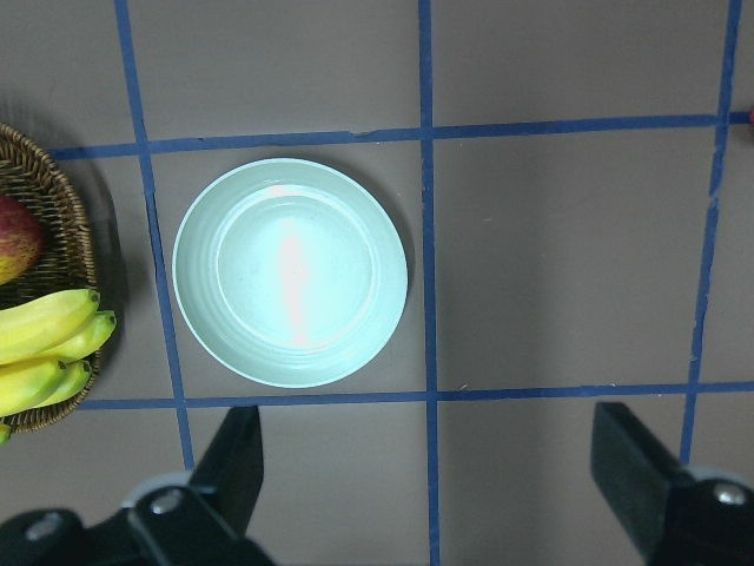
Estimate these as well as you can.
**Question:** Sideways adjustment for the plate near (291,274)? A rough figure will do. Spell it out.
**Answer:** left by four inches

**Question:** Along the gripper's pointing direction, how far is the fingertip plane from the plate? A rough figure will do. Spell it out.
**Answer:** thirteen inches

